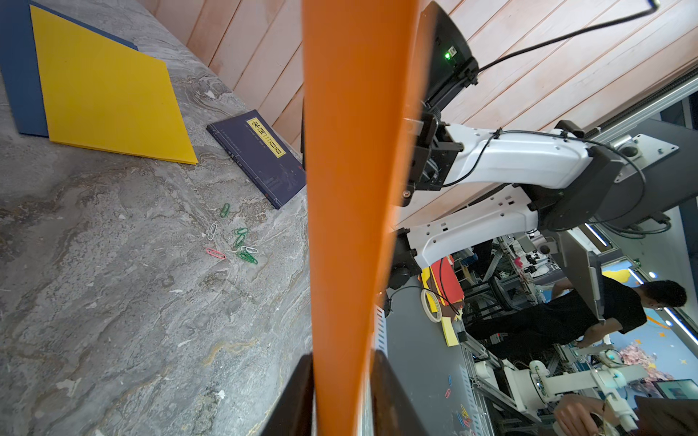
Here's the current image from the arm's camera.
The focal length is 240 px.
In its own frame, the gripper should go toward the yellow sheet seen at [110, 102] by 309 millimetres left and 76 millimetres up.
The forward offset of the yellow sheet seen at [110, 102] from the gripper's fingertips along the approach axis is 296 millimetres.
